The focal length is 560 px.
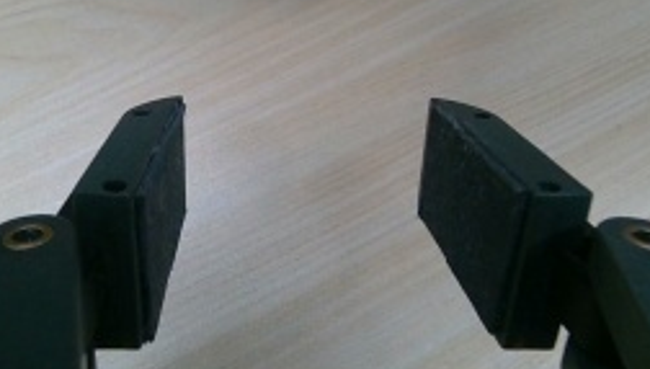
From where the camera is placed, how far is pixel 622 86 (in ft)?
0.65

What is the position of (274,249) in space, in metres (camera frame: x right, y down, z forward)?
(-0.014, 0.017, 0.151)

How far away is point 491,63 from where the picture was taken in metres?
0.19

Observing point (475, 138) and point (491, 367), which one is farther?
point (491, 367)

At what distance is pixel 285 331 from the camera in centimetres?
14.2

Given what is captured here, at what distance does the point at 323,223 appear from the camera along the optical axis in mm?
157

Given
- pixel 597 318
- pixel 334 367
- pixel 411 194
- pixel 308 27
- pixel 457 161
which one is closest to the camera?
pixel 597 318

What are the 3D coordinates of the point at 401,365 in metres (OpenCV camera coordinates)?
(0.018, 0.044, 0.144)

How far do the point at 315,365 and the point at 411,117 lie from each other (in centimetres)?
8.1

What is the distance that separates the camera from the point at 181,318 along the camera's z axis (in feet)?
0.46

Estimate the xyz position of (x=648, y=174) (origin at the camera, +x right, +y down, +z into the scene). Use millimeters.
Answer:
(99, -4, 183)

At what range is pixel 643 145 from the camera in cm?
18.8

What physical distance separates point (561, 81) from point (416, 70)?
0.163ft

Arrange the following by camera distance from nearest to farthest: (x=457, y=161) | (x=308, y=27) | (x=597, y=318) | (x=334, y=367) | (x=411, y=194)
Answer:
(x=597, y=318)
(x=457, y=161)
(x=334, y=367)
(x=411, y=194)
(x=308, y=27)

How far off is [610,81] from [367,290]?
0.12 metres

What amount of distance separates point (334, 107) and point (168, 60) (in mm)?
55

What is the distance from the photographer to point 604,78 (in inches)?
7.84

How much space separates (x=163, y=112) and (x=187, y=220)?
0.186ft

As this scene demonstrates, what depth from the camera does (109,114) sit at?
161mm

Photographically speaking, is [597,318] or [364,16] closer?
[597,318]

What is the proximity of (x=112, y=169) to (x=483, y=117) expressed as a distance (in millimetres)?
66

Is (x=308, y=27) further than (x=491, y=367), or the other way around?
(x=308, y=27)

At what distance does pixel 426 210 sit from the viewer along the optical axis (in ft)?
0.39
